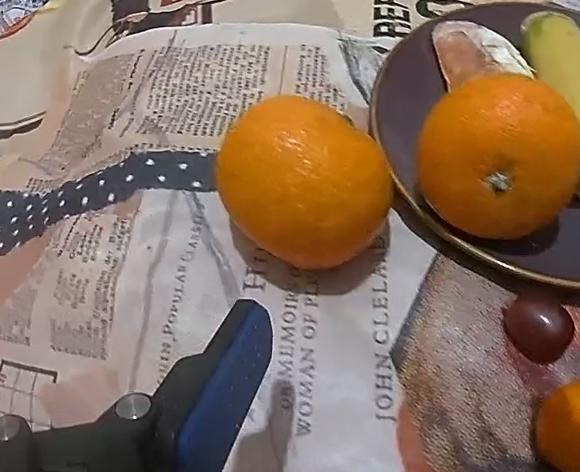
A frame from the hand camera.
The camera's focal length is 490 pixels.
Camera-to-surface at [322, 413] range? 158 millimeters
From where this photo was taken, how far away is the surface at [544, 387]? 152 millimeters
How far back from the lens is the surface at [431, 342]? 168 millimeters
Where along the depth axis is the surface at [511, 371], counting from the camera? 157 millimeters
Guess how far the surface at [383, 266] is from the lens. 189 millimeters
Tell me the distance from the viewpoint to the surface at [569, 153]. 149 millimeters
